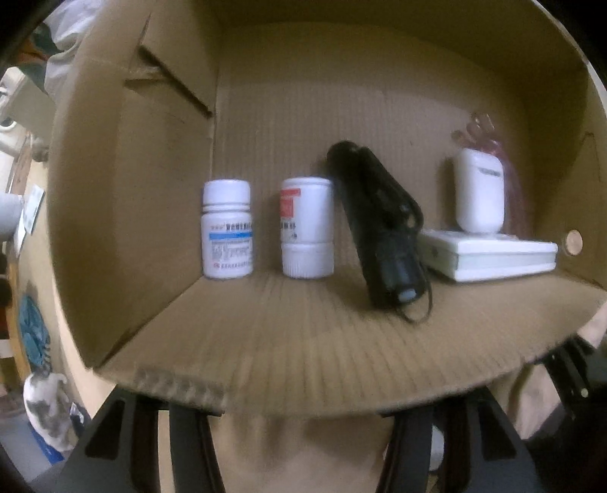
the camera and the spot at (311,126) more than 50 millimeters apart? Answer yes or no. Yes
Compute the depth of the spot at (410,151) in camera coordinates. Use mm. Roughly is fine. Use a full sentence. The spot at (410,151) is at a depth of 119 millimeters.
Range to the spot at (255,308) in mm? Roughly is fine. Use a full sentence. From where the picture was taken, the spot at (255,308) is about 80 millimeters away.
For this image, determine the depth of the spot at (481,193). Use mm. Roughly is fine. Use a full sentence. The distance from the camera to the spot at (481,193) is 106 millimeters.
